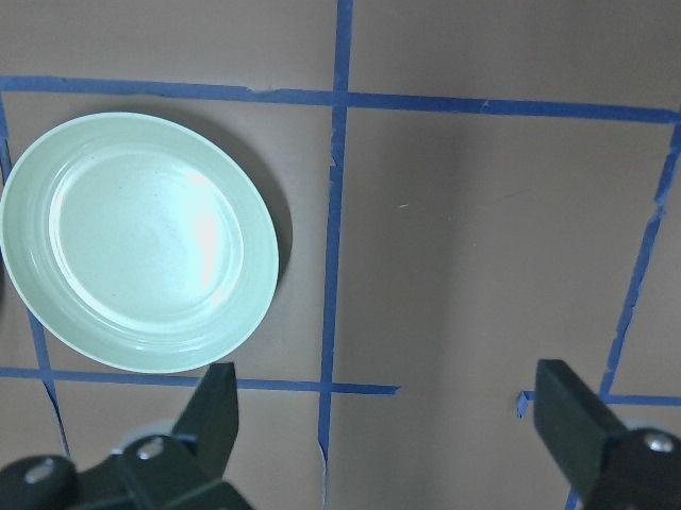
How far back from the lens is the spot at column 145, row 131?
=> Approximately 33.0 cm.
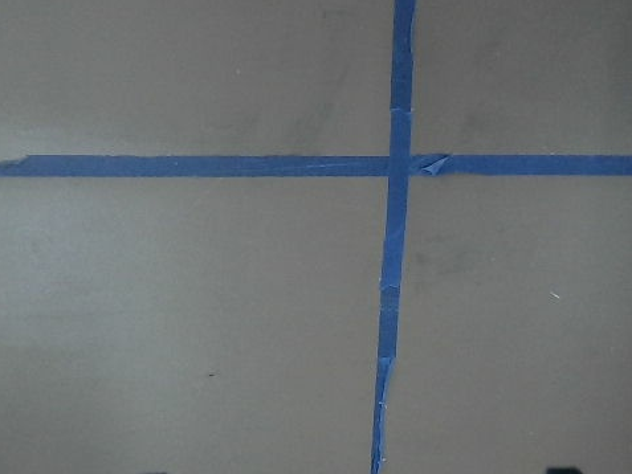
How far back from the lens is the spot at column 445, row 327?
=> Approximately 32.0 cm.
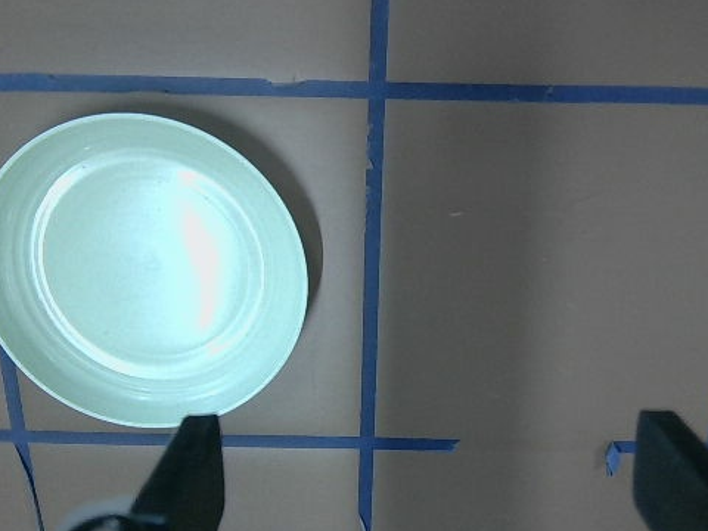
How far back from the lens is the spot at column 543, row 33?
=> Approximately 38.2 cm.
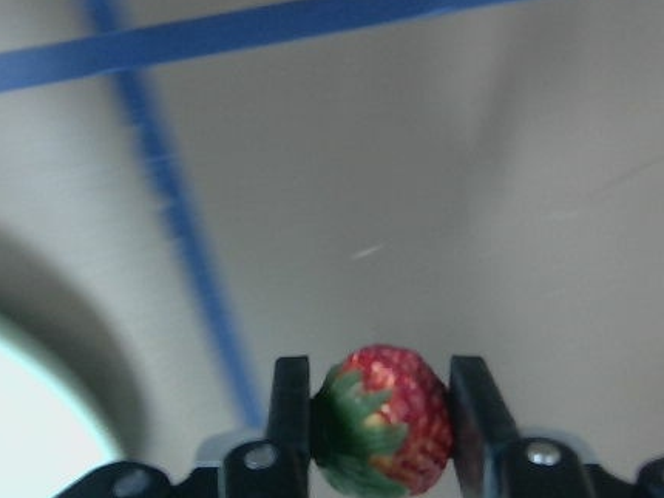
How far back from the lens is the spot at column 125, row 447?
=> Approximately 25.6 cm.
